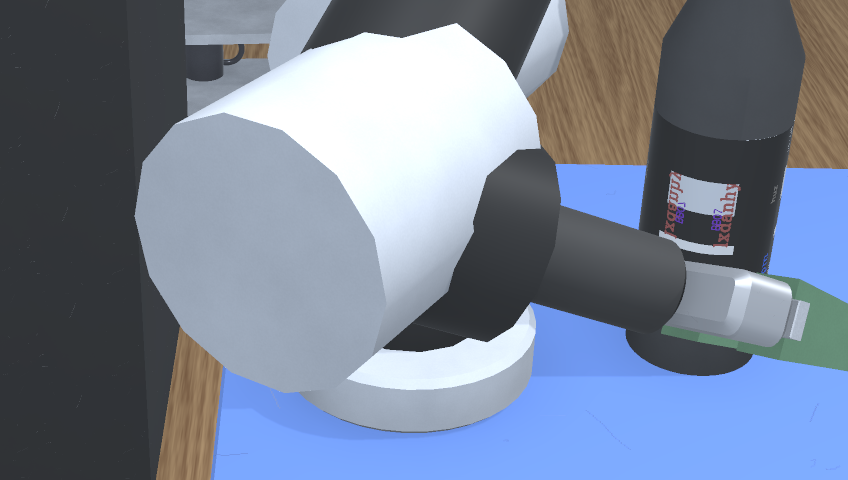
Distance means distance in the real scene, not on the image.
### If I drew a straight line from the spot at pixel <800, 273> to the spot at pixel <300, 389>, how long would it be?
Roughly 52.5 cm in a straight line.

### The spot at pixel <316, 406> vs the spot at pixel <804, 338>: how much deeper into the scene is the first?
by 20.7 cm

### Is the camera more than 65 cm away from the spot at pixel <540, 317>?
yes

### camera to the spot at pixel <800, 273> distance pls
Its depth is about 101.7 cm.

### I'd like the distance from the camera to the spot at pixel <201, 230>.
The camera is 57.0 cm from the spot at pixel <201, 230>.

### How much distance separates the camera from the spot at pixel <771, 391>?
The spot at pixel <771, 391> sits about 90.0 cm away.

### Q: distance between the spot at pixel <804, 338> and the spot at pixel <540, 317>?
Just about 31.5 cm.

